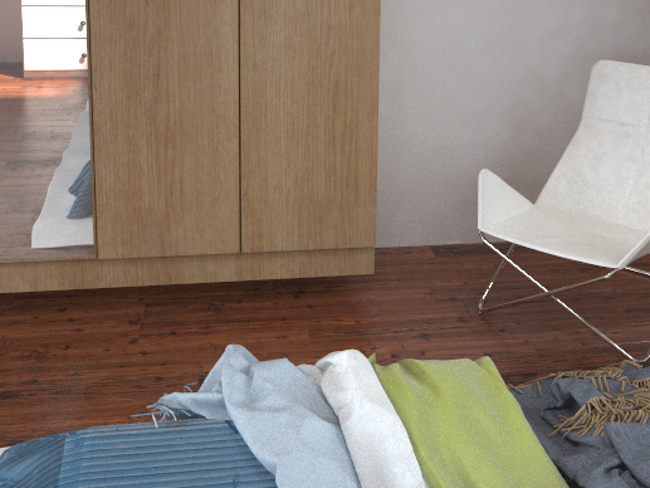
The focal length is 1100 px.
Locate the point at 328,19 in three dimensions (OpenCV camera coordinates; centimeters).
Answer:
(1, -70, 337)

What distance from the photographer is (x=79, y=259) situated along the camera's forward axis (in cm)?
358

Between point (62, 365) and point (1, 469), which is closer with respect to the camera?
point (1, 469)

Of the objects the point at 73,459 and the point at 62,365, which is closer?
the point at 73,459

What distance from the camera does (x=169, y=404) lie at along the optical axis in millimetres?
2504

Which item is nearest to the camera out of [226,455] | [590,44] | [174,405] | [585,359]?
[226,455]

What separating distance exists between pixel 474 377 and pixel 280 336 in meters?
1.21

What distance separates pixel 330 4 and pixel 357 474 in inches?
65.4

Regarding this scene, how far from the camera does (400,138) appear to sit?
4.16m

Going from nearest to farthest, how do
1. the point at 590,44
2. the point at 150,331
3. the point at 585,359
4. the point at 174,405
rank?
the point at 174,405, the point at 585,359, the point at 150,331, the point at 590,44

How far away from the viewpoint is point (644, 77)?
12.1ft

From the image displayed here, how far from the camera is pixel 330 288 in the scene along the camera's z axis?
392 cm

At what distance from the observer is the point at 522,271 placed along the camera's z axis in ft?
11.3

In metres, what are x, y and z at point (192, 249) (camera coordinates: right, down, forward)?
(-0.41, 0.01, 3.58)

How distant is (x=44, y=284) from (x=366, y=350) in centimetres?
103

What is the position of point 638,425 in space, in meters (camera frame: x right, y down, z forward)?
(0.60, 0.34, 2.11)

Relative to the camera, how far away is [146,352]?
3.46 m

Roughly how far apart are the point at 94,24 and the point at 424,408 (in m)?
1.67

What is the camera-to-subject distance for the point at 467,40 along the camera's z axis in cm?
405

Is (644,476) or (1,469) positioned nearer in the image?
(644,476)

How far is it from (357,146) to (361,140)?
0.02 metres

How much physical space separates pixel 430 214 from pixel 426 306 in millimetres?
607

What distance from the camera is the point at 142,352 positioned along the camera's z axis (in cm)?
346
